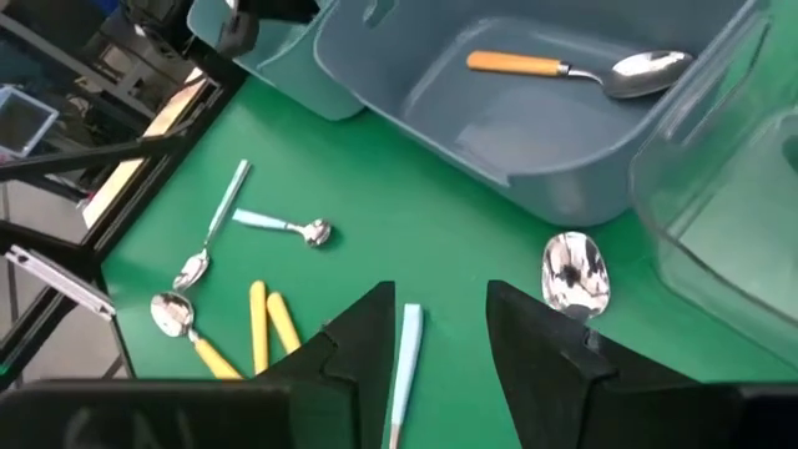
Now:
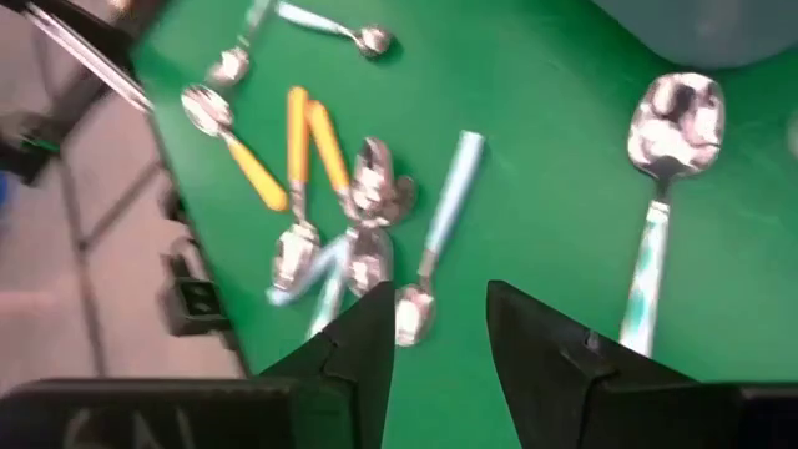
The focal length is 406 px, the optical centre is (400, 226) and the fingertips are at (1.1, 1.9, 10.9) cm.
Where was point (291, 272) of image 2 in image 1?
out of view
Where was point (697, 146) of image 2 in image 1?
[595, 295]
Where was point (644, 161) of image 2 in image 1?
[559, 308]
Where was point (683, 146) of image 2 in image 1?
[584, 294]
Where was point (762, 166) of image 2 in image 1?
[647, 298]
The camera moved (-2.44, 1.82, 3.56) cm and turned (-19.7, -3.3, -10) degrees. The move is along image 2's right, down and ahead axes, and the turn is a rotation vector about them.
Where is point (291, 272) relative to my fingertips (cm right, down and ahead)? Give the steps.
Same point in image 1: out of view, so can't triangulate
Estimated depth ≈ 32.5 cm
Right of the camera = (x − centre x) × depth ÷ focal length = (291 − 400) × 32.5 ÷ 406 = -8.7 cm
Down from the camera = (y − centre y) × depth ÷ focal length = (272 − 226) × 32.5 ÷ 406 = 3.7 cm
Offset = (right, down, depth) − fingertips = (-8.7, 3.7, 32.5) − (1.1, 1.9, 10.9) = (-9.8, 1.8, 21.6) cm
Between the fingers? no
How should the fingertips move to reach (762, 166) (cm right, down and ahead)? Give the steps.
Same point in image 1: (647, 298)
Lens distortion: small
Corrected for the turn = (647, 298) rotated by (19.7, 3.3, 10) degrees = (670, 203)
Disparity in x = 670 − 762 = -92 px
Pixels from centre = 670 − 400 = 270 px
Depth = (focal length × move right − pixels from centre × move ahead) ÷ disparity = (406 × (-2.44) − 270 × 3.56) ÷ (-92) = (-990.64 − 961.2) ÷ (-92) = -1951.84 ÷ (-92) = 21.2 cm
Right of the camera ≈ 19.2 cm
Down from the camera ≈ -3.2 cm
Offset = (right, down, depth) − fingertips = (19.2, -3.2, 21.2) − (1.1, 1.9, 10.9) = (18.1, -5.1, 10.3) cm
Between the fingers? no
